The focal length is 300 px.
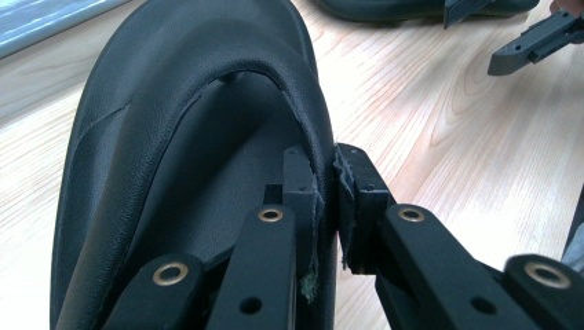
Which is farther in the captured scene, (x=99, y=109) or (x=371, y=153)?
(x=371, y=153)

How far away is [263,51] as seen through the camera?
89 mm

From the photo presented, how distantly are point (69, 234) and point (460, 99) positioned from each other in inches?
11.46

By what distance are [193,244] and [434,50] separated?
275mm

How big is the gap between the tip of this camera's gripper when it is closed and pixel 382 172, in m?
0.12

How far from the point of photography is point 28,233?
0.15 m

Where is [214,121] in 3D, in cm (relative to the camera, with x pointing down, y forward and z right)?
(-1.9, 13.3, -3.5)

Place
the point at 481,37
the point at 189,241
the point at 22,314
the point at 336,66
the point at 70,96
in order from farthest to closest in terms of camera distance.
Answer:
the point at 481,37 > the point at 336,66 > the point at 70,96 > the point at 22,314 > the point at 189,241

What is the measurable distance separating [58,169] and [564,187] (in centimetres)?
37.3

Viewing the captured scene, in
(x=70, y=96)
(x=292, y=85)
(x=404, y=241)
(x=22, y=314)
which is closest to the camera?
(x=404, y=241)

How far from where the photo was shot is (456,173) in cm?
23.1

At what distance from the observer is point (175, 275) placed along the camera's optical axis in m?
0.06

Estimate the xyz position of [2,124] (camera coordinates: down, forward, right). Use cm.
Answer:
(-2.3, 16.6, -16.2)

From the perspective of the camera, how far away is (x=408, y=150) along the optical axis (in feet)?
0.75

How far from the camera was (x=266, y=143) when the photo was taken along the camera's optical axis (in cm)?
13.2

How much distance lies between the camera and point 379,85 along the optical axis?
0.24 meters

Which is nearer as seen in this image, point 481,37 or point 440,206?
point 440,206

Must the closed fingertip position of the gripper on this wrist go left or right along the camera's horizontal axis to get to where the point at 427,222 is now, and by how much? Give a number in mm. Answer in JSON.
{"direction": "right", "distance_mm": 22}

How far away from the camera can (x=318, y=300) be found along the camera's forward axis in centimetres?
8.8

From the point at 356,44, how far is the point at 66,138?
22.2 cm

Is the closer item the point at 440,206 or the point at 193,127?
the point at 193,127

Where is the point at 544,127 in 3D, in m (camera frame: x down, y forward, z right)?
(-0.036, 0.277, 0.236)

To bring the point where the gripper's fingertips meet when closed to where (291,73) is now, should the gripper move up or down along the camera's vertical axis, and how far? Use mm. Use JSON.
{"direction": "up", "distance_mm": 30}

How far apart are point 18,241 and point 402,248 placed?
18.1 cm

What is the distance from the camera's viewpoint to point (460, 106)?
0.852 ft

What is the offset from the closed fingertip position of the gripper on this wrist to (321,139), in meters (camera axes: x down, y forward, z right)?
(-0.010, -0.018, -0.001)

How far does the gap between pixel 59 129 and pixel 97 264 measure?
0.14 m
